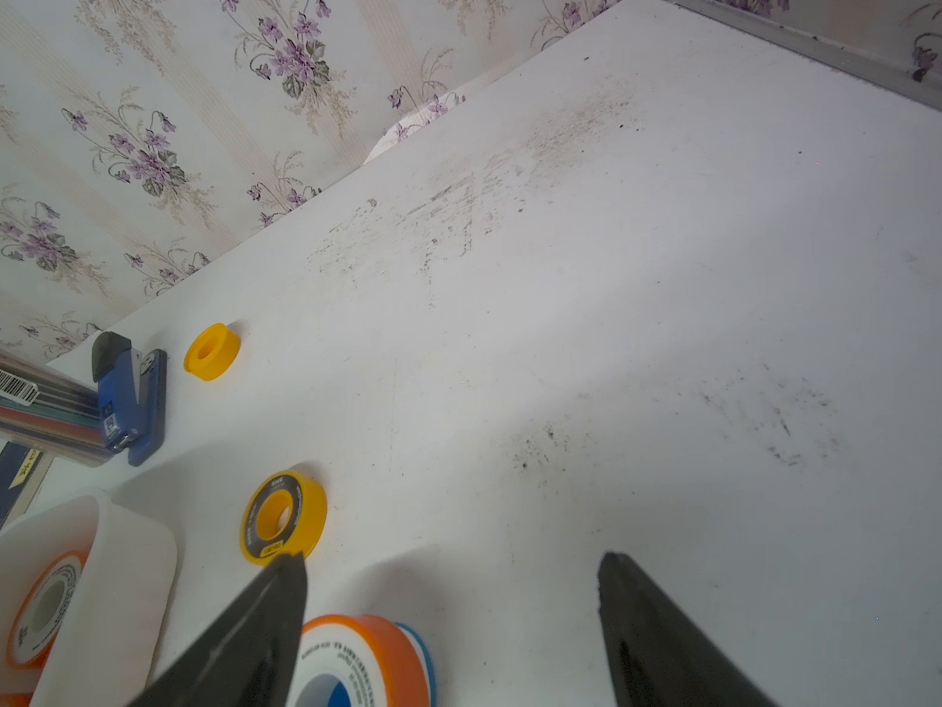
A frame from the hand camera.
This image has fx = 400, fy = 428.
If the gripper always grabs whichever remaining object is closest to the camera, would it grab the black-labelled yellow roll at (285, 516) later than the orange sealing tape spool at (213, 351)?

no

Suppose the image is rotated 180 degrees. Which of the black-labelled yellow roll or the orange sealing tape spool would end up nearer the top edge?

the black-labelled yellow roll

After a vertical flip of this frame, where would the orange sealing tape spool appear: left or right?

left

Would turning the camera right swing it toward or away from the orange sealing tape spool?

away from

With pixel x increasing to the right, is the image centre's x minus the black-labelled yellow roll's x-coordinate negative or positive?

positive

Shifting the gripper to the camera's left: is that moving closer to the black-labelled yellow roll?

yes

